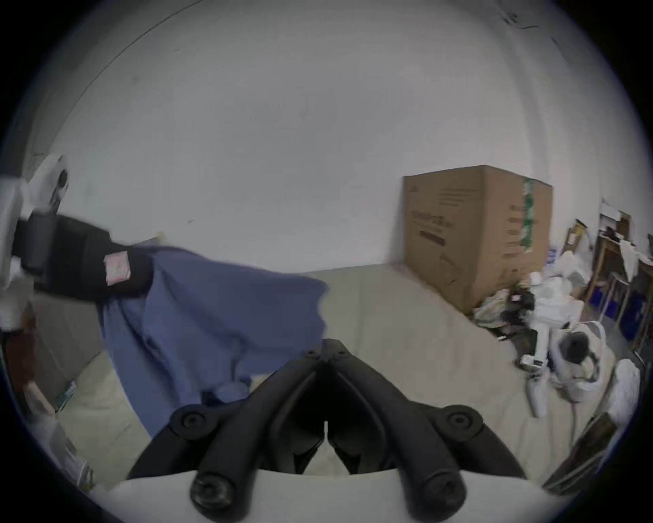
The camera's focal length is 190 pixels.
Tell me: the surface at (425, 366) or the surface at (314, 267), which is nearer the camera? the surface at (425, 366)
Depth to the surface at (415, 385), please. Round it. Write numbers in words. thirty-five centimetres
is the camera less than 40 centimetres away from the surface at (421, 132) no
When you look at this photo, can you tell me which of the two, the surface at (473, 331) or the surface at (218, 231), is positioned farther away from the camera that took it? the surface at (218, 231)
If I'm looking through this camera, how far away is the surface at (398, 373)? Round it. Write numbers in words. thirty-nine centimetres
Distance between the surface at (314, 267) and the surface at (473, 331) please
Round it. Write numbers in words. eighty-four centimetres
